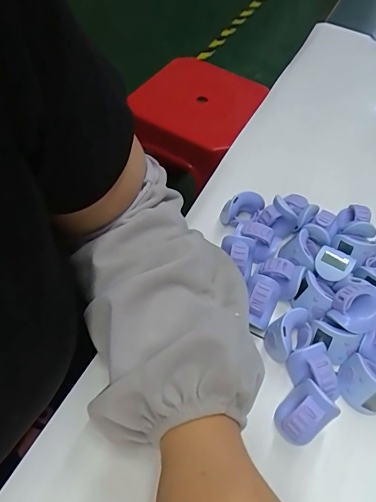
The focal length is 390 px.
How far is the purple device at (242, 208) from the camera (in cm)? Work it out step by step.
Edges: (219, 219), (264, 200)
Actual size ~ 4.6 cm
Size in the image = sqrt((264 - 219)**2 + (219 - 200)**2) = 49 px
Depth = focal length * actual size / size in the image = 390 * 4.6 / 49 = 36.6 cm
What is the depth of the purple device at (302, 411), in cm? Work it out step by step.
Edges: (281, 435), (325, 393)
Actual size ~ 4.1 cm
Size in the image = sqrt((325 - 281)**2 + (435 - 393)**2) = 61 px
Depth = focal length * actual size / size in the image = 390 * 4.1 / 61 = 26.2 cm
